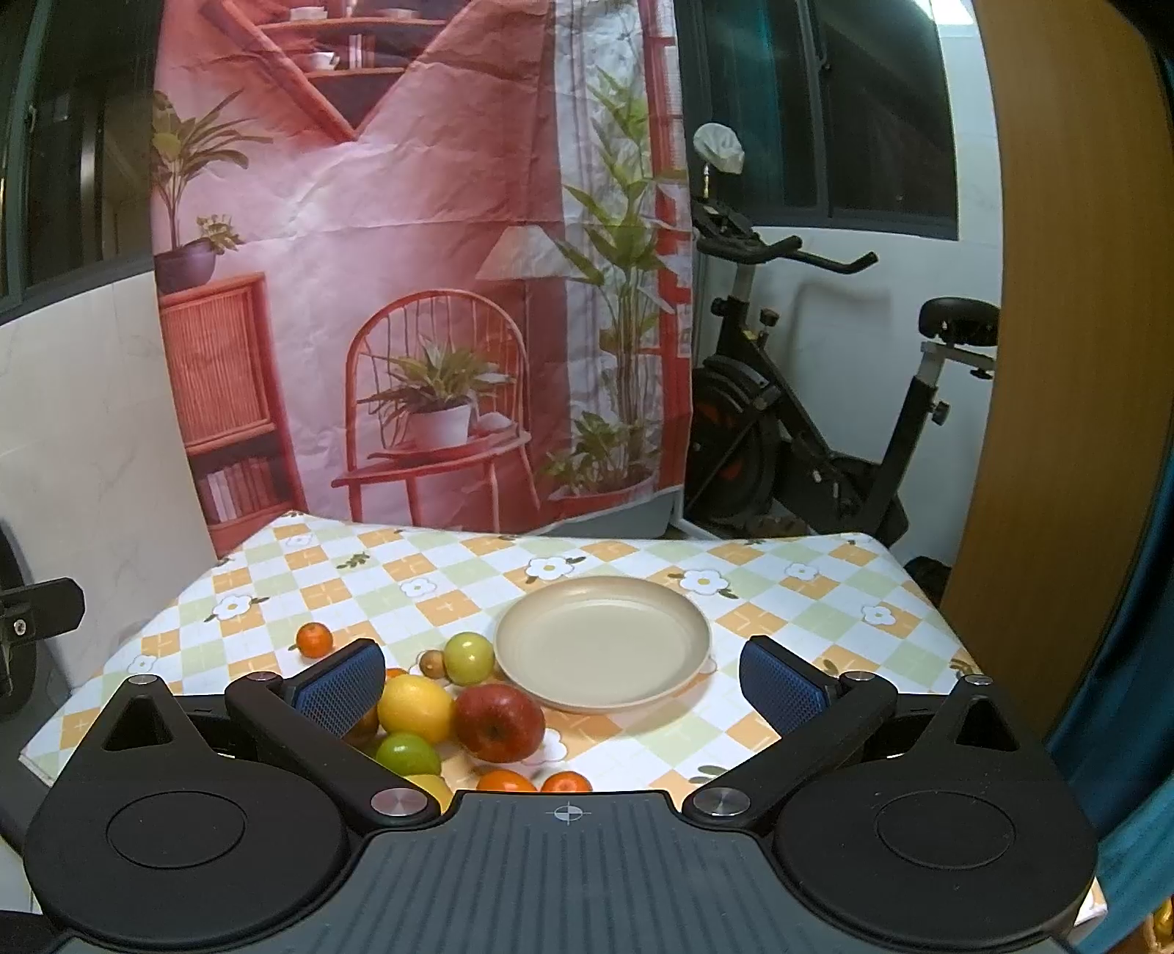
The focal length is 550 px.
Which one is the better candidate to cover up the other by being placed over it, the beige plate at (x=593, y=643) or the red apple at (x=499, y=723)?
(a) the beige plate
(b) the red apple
(a)

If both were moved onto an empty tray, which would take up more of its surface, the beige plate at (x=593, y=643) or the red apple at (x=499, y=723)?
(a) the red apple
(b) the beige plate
(b)

